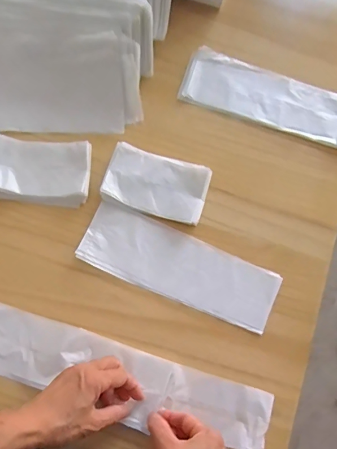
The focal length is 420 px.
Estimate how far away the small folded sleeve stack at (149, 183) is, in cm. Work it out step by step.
Opposite edges: (106, 169), (206, 198)
Actual span ≈ 13.5 cm
Apparent span = sqrt((206 - 106)^2 + (198 - 169)^2) = 104 px
Depth = focal length * actual span / apparent span = 420 * 13.5 / 104 = 54.5 cm
